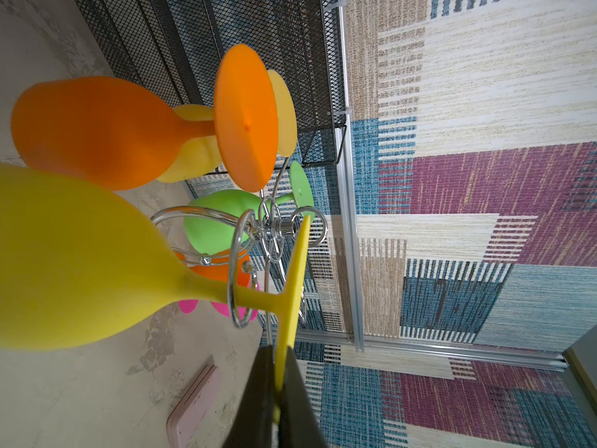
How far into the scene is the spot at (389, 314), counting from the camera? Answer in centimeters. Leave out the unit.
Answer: 84.0
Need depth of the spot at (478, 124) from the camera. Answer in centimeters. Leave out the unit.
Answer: 43.4
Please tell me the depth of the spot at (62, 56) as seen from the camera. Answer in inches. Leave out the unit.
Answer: 12.7
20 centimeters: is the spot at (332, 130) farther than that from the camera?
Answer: Yes
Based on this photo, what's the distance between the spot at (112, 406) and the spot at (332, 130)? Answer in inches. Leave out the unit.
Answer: 22.0
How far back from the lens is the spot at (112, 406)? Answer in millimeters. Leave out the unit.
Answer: 385
